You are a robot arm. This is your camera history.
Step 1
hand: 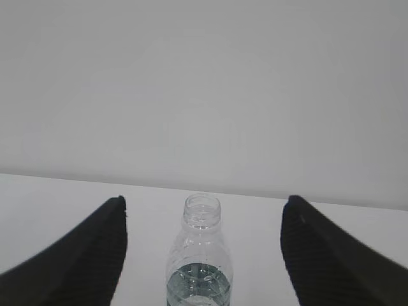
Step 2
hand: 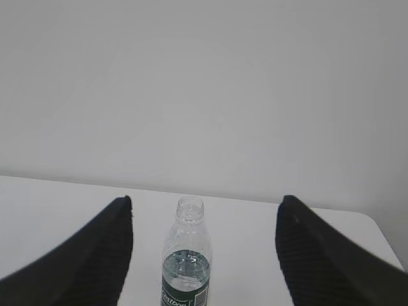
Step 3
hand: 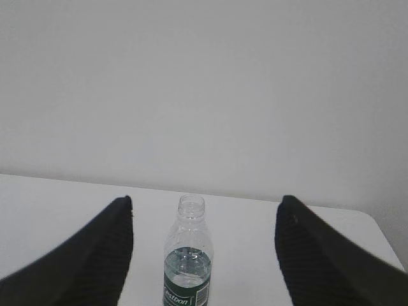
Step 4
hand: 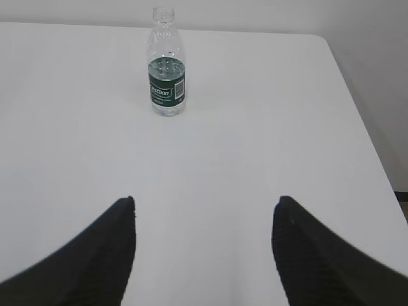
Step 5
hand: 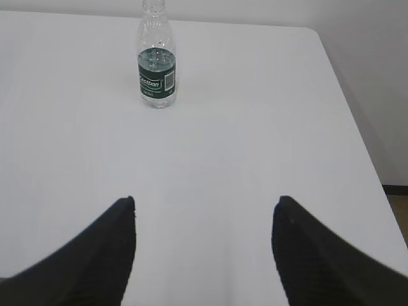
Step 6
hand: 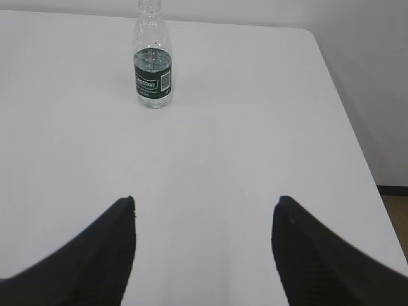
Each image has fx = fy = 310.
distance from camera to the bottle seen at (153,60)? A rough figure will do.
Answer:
roughly 443 mm
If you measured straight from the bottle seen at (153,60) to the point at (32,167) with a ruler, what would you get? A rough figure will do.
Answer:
roughly 219 mm
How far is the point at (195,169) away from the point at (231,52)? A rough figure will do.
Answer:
roughly 302 mm
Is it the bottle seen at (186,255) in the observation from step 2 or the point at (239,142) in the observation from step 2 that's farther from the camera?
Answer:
the point at (239,142) in the observation from step 2
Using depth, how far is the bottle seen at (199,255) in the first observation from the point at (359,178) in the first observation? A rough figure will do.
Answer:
roughly 385 mm
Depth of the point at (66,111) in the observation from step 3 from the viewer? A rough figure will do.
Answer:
roughly 614 mm
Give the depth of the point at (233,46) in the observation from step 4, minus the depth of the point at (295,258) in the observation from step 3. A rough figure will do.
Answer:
579 mm
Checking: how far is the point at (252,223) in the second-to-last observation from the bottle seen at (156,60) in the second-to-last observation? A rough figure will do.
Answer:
roughly 257 mm
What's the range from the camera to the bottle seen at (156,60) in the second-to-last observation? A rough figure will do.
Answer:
roughly 443 mm
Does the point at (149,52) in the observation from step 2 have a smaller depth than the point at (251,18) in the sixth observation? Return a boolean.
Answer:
true
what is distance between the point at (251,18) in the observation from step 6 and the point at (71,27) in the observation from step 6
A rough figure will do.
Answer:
roughly 391 mm
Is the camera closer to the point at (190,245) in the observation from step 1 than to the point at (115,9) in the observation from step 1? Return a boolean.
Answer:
true
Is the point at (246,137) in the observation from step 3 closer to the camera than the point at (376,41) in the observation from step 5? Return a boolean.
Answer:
true
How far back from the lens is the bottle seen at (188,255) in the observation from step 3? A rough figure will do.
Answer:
roughly 343 mm
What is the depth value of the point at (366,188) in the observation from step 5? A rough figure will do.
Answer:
roughly 446 mm
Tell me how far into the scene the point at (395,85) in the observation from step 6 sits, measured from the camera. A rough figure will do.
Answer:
roughly 809 mm
